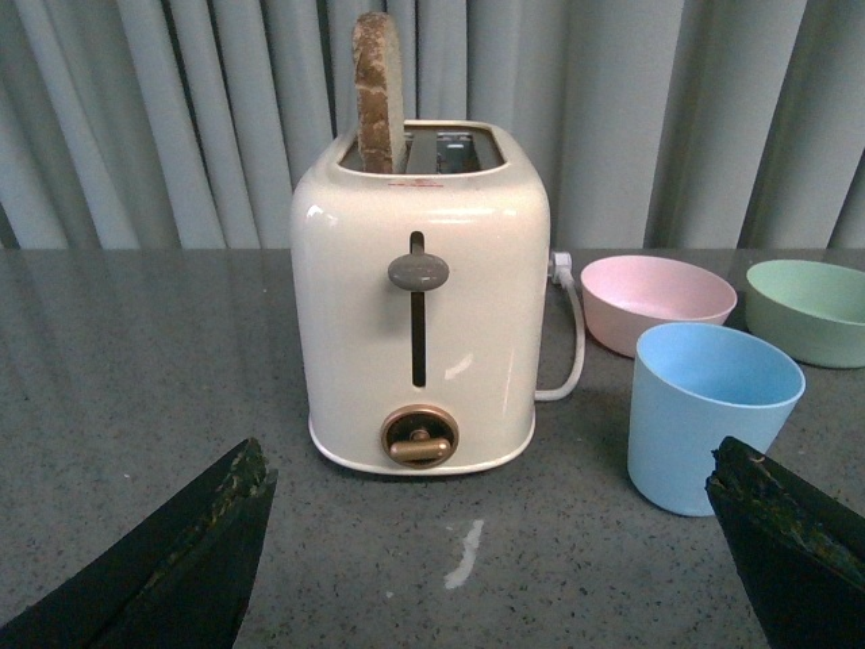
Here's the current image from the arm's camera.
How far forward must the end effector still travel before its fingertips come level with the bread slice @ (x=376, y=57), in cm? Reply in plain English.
For the fingertips to be even with the bread slice @ (x=376, y=57), the arm must advance 22.7 cm.
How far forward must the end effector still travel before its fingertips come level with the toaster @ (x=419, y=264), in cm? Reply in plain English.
For the fingertips to be even with the toaster @ (x=419, y=264), the arm must advance 11.9 cm.
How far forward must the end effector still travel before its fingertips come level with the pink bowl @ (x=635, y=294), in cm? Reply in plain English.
For the fingertips to be even with the pink bowl @ (x=635, y=294), the arm must advance 35.5 cm.
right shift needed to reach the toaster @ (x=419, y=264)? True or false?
False
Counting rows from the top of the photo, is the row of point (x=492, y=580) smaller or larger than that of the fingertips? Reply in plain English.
The row number is larger for point (x=492, y=580).
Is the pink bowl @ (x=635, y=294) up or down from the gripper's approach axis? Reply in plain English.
To aim directly at the pink bowl @ (x=635, y=294), the end effector must shift, in its own frame, down.
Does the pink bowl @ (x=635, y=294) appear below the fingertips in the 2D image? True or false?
False.
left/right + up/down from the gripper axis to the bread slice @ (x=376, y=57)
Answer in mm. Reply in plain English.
To line the gripper up with the bread slice @ (x=376, y=57) in its own frame, it should move 38 mm to the left and 51 mm up.
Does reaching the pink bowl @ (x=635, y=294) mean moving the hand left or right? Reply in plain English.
To reach the pink bowl @ (x=635, y=294), the hand has to go right.
